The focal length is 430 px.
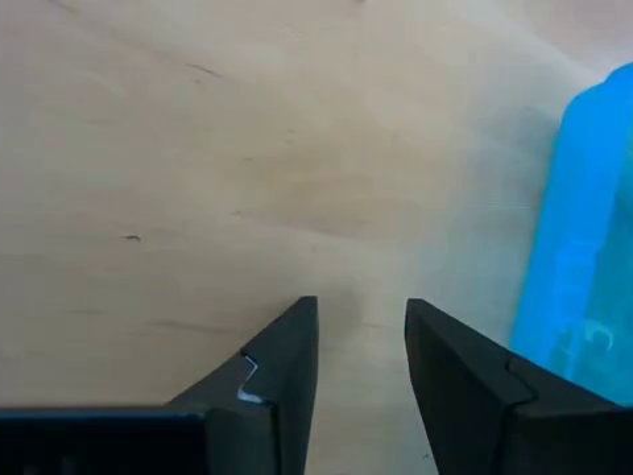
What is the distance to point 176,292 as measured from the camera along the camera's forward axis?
0.093 metres

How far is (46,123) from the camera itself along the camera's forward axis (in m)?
0.083

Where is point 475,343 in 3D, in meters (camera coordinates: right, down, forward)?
(0.029, 0.019, 0.077)

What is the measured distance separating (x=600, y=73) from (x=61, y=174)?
18.7 cm

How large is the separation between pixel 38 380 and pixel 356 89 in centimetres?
9.9

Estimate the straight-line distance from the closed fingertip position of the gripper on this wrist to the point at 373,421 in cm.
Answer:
3.1

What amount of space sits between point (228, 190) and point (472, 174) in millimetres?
78

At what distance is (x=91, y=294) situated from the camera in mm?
86

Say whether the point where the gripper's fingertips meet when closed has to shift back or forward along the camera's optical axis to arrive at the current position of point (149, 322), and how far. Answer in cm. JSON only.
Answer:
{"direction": "back", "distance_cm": 1.9}

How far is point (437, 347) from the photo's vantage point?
8.1 centimetres

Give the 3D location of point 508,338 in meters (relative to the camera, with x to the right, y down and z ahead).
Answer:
(0.063, 0.033, 0.138)

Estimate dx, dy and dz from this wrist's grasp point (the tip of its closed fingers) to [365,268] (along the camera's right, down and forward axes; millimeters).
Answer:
(2, -12, 6)

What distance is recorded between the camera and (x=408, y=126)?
0.122 m

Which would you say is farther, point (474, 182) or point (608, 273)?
point (608, 273)

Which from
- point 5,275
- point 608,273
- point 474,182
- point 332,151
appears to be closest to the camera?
point 5,275

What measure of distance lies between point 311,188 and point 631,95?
0.103 m

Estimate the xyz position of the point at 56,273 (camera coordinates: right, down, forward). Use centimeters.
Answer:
(-5.1, 0.7, 8.3)

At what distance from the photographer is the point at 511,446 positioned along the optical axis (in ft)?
0.186

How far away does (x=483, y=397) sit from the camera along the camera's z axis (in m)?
0.063

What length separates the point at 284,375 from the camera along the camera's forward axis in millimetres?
66

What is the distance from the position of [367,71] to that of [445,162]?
3.6 centimetres

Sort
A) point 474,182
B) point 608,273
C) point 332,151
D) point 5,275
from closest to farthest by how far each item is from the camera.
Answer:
point 5,275 < point 332,151 < point 474,182 < point 608,273

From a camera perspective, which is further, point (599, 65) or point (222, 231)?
point (599, 65)

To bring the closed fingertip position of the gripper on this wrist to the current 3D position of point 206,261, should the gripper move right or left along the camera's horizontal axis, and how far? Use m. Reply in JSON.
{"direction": "left", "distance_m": 0.036}

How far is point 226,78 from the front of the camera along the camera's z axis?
0.325 feet

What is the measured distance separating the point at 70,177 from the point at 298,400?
62 millimetres
